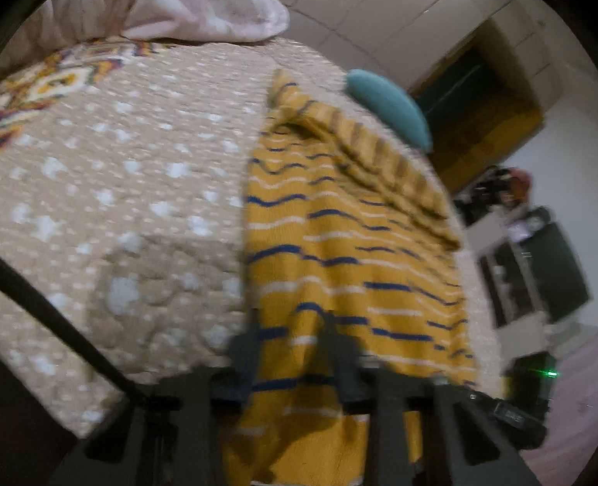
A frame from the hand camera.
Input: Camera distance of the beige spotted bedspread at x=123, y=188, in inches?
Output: That's 4.4 inches.
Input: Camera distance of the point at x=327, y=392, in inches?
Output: That's 4.2 inches.
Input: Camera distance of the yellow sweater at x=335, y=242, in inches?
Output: That's 6.5 inches.
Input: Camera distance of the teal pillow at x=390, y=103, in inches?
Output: That's 28.5 inches.
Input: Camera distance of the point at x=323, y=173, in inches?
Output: That's 8.3 inches.
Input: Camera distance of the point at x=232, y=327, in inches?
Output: That's 4.4 inches.
